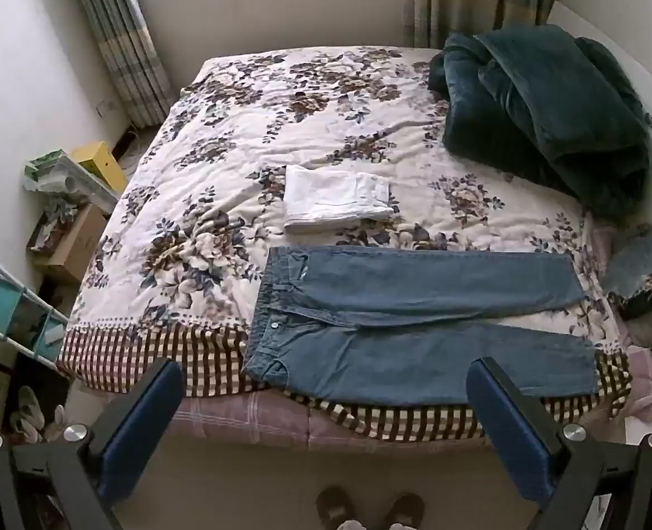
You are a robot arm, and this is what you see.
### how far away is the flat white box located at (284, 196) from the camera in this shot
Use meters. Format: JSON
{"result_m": null}

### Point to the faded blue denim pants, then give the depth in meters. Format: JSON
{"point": [406, 321], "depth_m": 0.746}

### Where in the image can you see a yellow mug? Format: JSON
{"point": null}

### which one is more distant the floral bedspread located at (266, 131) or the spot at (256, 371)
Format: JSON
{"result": "floral bedspread located at (266, 131)"}

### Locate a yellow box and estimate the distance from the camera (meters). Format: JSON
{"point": [101, 164], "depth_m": 1.586}

